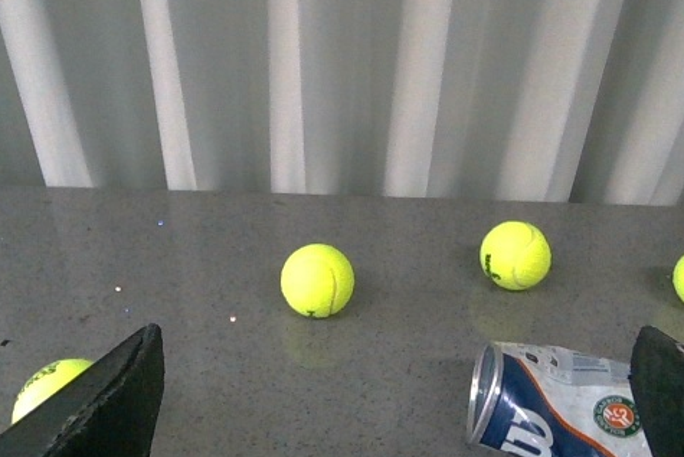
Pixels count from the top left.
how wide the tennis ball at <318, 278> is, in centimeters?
6.5
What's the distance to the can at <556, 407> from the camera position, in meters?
0.361
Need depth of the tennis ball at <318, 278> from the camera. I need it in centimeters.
50.3
